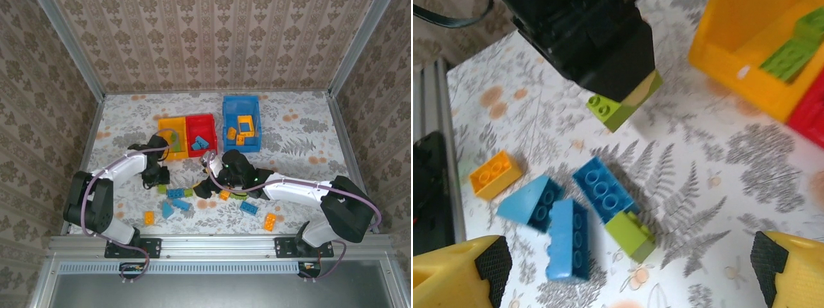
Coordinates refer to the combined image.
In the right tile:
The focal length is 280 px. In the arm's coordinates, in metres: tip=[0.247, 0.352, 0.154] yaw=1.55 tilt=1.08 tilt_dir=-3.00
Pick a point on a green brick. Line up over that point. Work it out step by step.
Green brick: pixel (632, 236)
Where the gripper would land: (683, 294)
Gap right in the image ≈ -0.030 m
Gap up in the image ≈ 0.037 m
Image right, in the arm's axes = (cos(yaw), sin(yaw)) = (cos(1.55), sin(1.55)) = (0.021, 1.000)
Image up, in the arm's axes = (-sin(yaw), cos(yaw)) = (-1.000, 0.021)
Move = gap right × image right + gap up × image up = -0.030 × (0.021, 1.000) + 0.037 × (-1.000, 0.021) = (-0.038, -0.029) m
New position = tip + move = (0.247, 0.352) + (-0.038, -0.029) = (0.209, 0.323) m
Length of the move = √((-0.038)² + (-0.029)²) = 0.048 m
Lined up already (within 0.02 m)? 0.048 ≥ 0.02, so no
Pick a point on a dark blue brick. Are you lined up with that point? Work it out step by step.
Dark blue brick: pixel (605, 188)
Where the gripper would land: (683, 294)
Gap right in the image ≈ -0.058 m
Gap up in the image ≈ 0.087 m
Image right, in the arm's axes = (cos(yaw), sin(yaw)) = (cos(1.55), sin(1.55)) = (0.021, 1.000)
Image up, in the arm's axes = (-sin(yaw), cos(yaw)) = (-1.000, 0.021)
Move = gap right × image right + gap up × image up = -0.058 × (0.021, 1.000) + 0.087 × (-1.000, 0.021) = (-0.088, -0.056) m
New position = tip + move = (0.247, 0.352) + (-0.088, -0.056) = (0.159, 0.296) m
Length of the move = √((-0.088)² + (-0.056)²) = 0.104 m
Lined up (within 0.02 m)? 0.104 ≥ 0.02, so no
